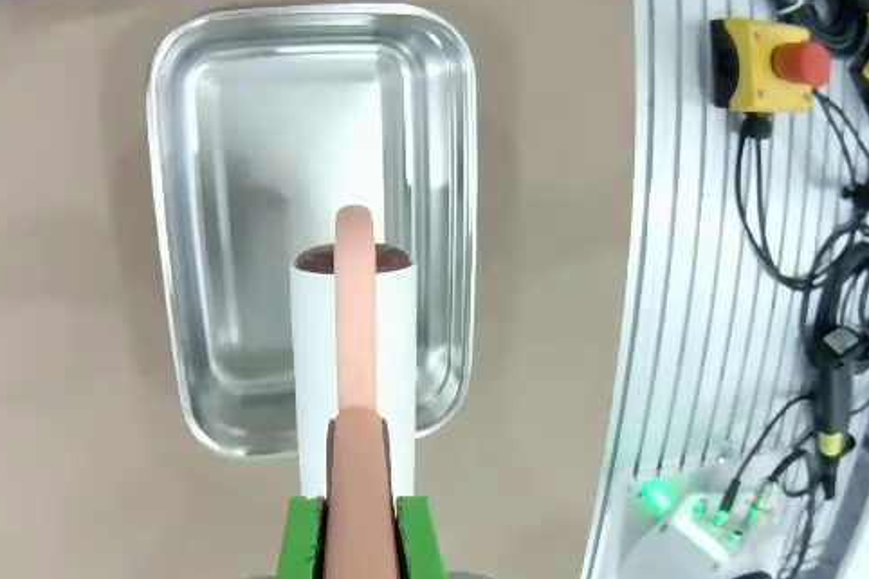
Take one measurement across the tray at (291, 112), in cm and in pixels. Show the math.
Actual size ≈ 12.7 cm
Opposite edges: (159, 239), (475, 217)
Size in pixels = √((475 - 159)² + (239 - 217)²) = 317 px
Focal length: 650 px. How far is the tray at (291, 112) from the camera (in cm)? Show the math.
Depth = focal length · actual size / size in pixels = 650 · 12.7 / 317 = 26.0 cm
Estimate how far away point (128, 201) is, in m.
0.29
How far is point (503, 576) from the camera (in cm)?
41.9
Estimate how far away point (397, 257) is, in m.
0.21
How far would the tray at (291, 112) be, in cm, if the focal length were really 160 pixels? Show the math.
Depth = focal length · actual size / size in pixels = 160 · 12.7 / 317 = 6.4 cm
